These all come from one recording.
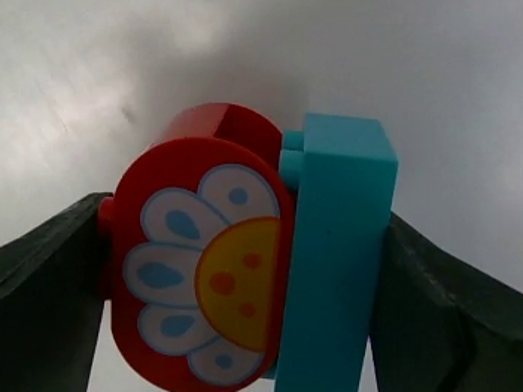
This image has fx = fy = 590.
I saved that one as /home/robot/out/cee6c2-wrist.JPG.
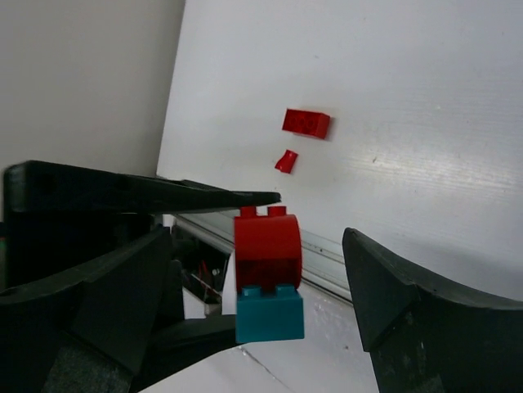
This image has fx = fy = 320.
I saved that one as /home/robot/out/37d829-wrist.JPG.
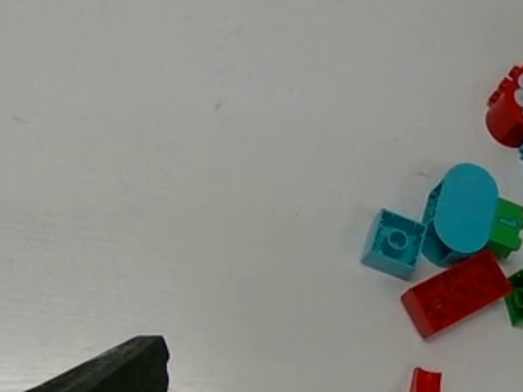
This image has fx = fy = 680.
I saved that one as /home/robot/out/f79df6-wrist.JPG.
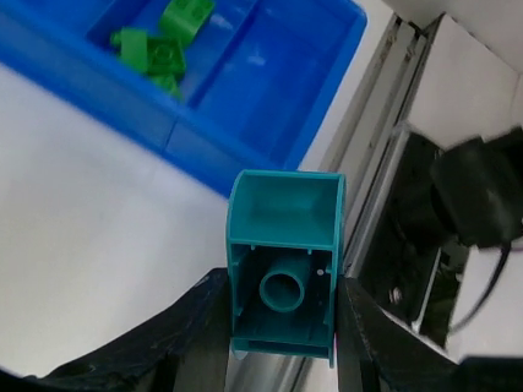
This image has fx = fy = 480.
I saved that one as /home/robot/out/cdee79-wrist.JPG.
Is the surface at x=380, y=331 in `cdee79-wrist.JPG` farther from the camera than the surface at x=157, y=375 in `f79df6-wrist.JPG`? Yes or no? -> no
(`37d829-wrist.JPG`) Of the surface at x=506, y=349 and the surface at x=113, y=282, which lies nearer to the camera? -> surface at x=506, y=349
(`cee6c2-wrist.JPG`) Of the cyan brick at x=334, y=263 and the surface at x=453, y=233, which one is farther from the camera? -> surface at x=453, y=233
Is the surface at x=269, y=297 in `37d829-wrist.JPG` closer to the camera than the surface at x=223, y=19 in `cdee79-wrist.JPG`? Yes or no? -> yes
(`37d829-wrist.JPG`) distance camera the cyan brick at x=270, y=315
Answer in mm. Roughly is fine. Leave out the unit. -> 147
